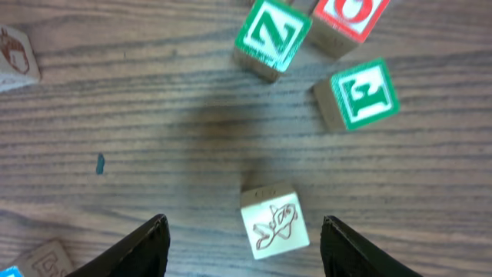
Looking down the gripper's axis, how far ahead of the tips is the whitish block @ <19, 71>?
7.2 centimetres
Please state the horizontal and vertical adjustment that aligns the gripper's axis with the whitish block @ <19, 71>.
left by 12.9 centimetres / up by 4.6 centimetres
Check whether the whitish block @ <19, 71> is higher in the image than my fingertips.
yes
